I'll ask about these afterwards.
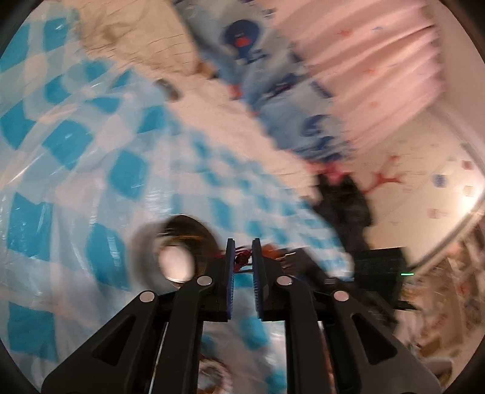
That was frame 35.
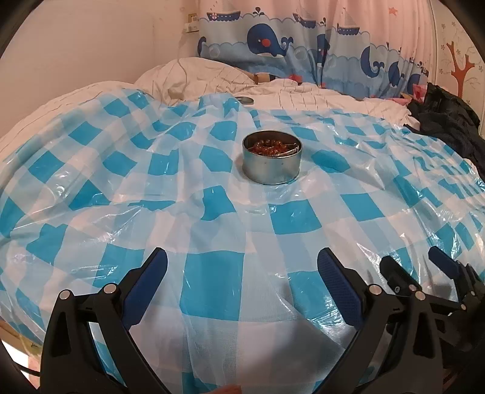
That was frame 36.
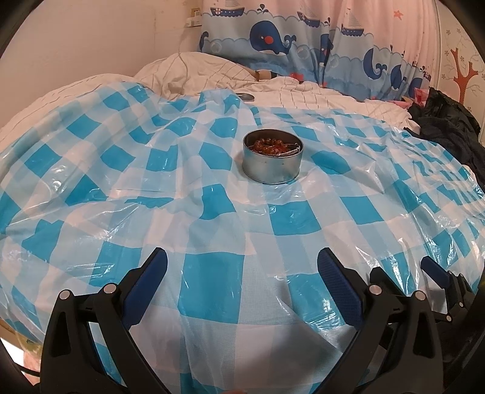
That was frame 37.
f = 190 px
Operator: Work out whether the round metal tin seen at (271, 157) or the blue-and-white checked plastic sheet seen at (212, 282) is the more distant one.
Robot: round metal tin
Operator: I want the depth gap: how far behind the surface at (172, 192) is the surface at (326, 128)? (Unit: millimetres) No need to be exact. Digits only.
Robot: 148
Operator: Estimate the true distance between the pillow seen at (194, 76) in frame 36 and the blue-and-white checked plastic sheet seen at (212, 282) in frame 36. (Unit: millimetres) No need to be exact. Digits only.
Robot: 964
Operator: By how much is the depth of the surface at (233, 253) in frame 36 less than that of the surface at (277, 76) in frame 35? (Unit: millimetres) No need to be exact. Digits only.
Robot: 703
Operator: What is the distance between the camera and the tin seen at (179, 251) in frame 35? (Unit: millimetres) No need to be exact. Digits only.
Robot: 231
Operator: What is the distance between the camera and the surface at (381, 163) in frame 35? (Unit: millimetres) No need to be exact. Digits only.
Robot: 1440
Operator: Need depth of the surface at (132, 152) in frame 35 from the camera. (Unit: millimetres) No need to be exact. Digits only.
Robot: 210
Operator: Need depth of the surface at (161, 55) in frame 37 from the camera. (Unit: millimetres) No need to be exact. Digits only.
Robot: 865
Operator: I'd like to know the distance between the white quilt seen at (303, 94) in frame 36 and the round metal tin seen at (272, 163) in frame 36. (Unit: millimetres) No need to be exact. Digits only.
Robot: 715
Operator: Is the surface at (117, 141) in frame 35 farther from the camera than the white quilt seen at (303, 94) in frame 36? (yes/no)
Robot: No
